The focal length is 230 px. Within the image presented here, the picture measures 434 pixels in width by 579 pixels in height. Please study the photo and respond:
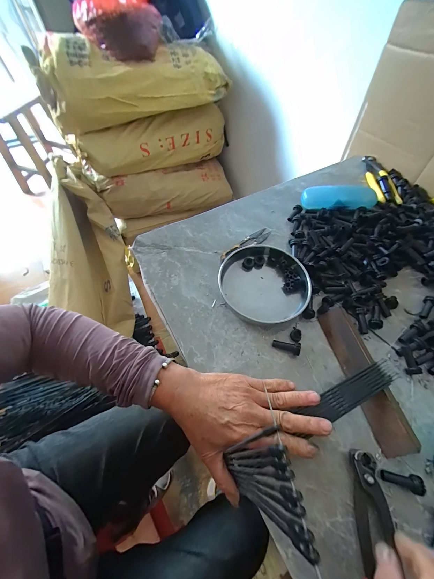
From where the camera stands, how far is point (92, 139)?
87.6 cm

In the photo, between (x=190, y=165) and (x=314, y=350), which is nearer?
(x=314, y=350)

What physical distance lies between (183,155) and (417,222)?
3.061ft

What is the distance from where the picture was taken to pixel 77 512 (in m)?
0.359

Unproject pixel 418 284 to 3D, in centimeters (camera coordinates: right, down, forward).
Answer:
(34.6, -0.8, 40.1)

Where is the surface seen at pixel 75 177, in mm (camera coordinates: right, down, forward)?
(-601, -474, 990)

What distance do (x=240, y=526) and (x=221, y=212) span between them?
0.582 meters

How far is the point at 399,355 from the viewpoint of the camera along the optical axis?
0.335m

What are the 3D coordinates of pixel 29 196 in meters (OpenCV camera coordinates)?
(-1.559, -0.776, 1.942)

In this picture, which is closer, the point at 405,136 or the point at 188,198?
the point at 405,136

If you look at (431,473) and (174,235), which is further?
(174,235)

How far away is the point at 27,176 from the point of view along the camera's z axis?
1764mm

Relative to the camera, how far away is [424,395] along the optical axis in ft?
1.015

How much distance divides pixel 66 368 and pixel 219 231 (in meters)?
0.329

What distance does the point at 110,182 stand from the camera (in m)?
0.981

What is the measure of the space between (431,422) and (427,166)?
1.687ft

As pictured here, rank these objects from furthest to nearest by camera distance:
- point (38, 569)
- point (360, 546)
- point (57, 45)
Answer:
point (57, 45)
point (360, 546)
point (38, 569)

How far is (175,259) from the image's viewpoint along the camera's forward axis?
16.36 inches

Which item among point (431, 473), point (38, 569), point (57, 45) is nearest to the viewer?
point (38, 569)

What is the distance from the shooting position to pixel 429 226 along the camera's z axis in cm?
45.6

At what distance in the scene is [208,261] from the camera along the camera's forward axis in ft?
1.362

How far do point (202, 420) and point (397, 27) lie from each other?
2.584ft

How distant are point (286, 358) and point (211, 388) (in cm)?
11.9
